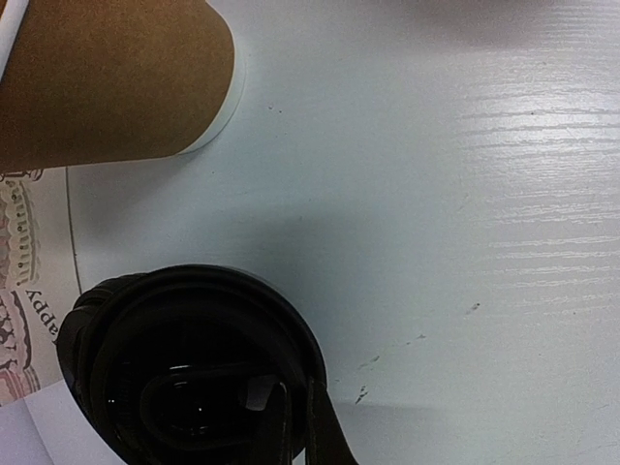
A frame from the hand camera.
Comparing how far the spot at pixel 513,197 and the spot at pixel 240,87 are from the camera, the farther is the spot at pixel 240,87.
Comparing how far the round black plastic lid seen at 184,368 and the spot at pixel 283,272 are from the camera, the farther is the spot at pixel 283,272.
The camera's distance to the spot at pixel 219,304 comes out to 0.098 metres.
